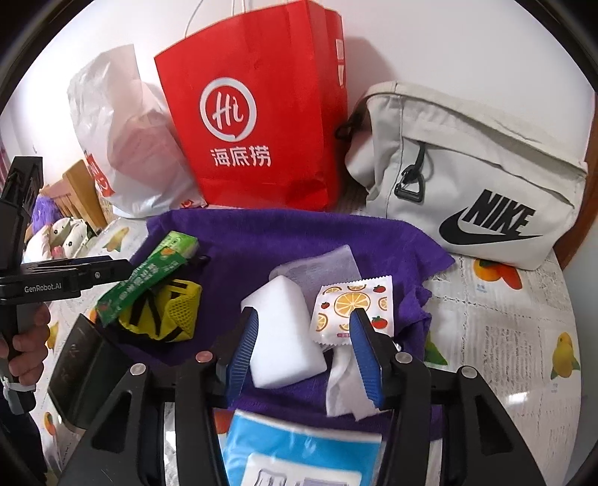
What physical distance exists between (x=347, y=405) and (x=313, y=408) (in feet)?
0.092

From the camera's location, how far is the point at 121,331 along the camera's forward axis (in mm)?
177

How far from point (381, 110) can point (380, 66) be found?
0.403 ft

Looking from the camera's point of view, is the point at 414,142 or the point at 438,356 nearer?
the point at 438,356

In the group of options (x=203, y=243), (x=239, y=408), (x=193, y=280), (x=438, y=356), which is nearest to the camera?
(x=239, y=408)

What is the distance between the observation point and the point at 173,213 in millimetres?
302

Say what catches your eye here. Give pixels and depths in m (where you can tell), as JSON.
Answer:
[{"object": "dark case", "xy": [82, 370]}, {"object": "fruit-print sachet", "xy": [355, 303]}, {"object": "blue tissue pack", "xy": [299, 448], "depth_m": 0.093}, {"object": "grey pouch", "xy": [321, 269], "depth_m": 0.226}, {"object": "crumpled white tissue", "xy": [347, 381], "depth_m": 0.143}, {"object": "grey Nike bag", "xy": [467, 179], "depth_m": 0.178}]

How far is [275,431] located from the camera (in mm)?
101

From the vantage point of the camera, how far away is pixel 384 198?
244 mm

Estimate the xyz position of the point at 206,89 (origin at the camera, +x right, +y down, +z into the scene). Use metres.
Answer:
(-0.118, -0.198, 0.207)

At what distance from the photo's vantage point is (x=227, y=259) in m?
0.269

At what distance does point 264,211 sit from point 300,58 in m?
0.181

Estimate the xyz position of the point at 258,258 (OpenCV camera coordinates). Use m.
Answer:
(-0.053, 0.006, 0.266)

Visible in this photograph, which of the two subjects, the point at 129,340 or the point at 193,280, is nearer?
the point at 129,340

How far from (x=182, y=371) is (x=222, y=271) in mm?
201

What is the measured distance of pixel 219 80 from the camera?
195 millimetres

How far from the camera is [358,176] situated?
0.263 m

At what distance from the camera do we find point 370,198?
0.937ft
